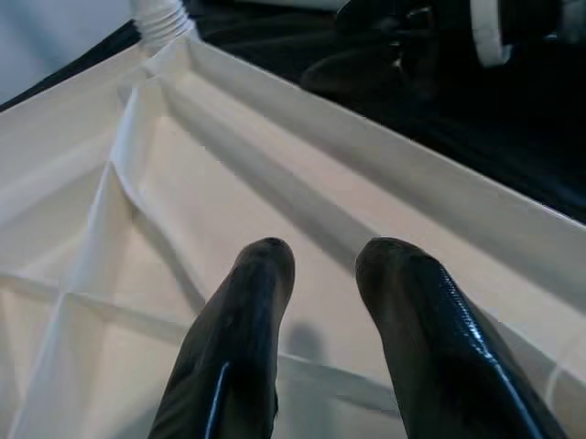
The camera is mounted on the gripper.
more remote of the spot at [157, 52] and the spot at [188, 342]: The spot at [157, 52].
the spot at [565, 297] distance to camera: 13.0 centimetres.
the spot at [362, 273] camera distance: 9.6 centimetres.
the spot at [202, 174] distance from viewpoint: 22.4 centimetres.
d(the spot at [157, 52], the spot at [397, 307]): 27.4 centimetres.
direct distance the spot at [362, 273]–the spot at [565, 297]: 8.6 centimetres.
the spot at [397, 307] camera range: 7.5 centimetres.
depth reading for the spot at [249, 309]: 6.7 centimetres.
